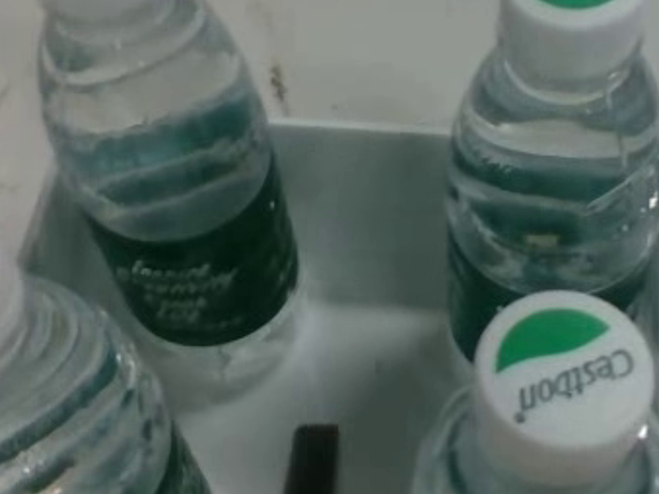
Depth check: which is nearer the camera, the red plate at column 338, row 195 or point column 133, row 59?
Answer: Not visible.
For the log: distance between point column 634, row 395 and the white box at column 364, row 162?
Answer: 0.201 m.
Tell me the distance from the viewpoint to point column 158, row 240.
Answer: 0.338 m.
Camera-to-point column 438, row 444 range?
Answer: 0.243 m.
